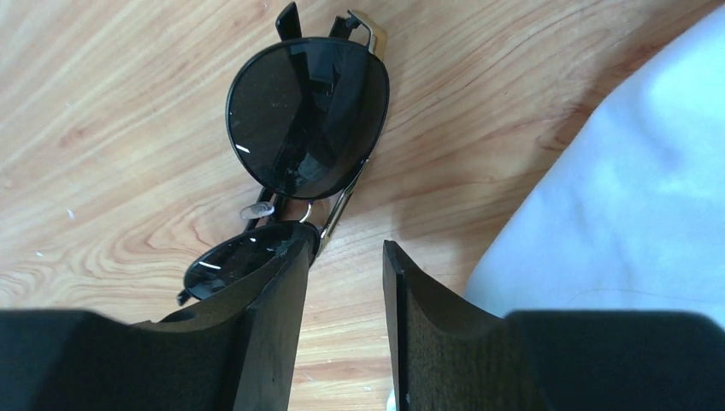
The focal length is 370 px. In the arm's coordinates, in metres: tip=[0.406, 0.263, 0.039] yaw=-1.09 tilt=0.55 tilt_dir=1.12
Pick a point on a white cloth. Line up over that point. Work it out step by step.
White cloth: at (610, 241)
Where the gripper would land: (357, 233)
Error right in the picture: about 0.084 m
Error up in the picture: about 0.031 m, ignoring height (the point only appears below the landing spot because of the viewpoint)
Picture right, in the arm's axes = (cos(yaw), sin(yaw)) = (cos(-1.09), sin(-1.09)) = (0.462, -0.887)
Picture up, in the arm's axes = (-sin(yaw), cos(yaw)) = (0.887, 0.462)
Move = error right * picture right + error up * picture up = 0.084 * (0.462, -0.887) + 0.031 * (0.887, 0.462) = (0.066, -0.060) m
New position = tip + move = (0.406, 0.263) + (0.066, -0.060) = (0.472, 0.203) m
Length of the move = sqrt(0.066^2 + (-0.060)^2) = 0.089 m
Lined up before the move (within 0.02 m)? 0.089 >= 0.02, so no
